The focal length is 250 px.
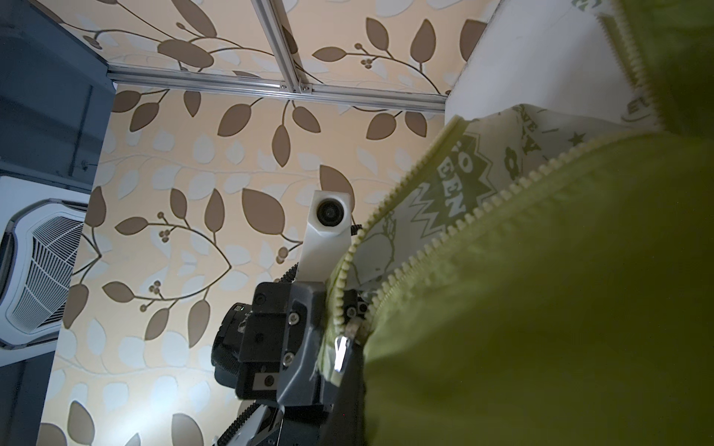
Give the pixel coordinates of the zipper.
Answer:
[478,210]

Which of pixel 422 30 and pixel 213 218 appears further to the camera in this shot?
pixel 213 218

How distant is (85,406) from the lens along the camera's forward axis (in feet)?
1.98

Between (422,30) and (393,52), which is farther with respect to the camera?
(393,52)

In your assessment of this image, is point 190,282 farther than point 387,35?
Yes

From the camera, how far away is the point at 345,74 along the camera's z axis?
65.0 centimetres

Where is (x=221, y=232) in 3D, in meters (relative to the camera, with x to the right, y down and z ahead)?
(-0.388, 0.040, 0.668)

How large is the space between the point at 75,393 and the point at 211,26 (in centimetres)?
87.3

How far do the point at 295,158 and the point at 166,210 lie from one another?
14.54 inches

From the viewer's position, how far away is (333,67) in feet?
2.05

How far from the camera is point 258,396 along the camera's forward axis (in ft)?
0.57

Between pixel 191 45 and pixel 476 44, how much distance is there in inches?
26.03

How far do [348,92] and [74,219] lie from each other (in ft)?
6.92

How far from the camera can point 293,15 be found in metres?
0.50

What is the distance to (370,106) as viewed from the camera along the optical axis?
72.8 centimetres

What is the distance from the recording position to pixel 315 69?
2.099 feet

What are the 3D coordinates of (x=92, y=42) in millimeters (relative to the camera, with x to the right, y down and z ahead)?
(-686, -407, 625)

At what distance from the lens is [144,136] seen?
0.70m
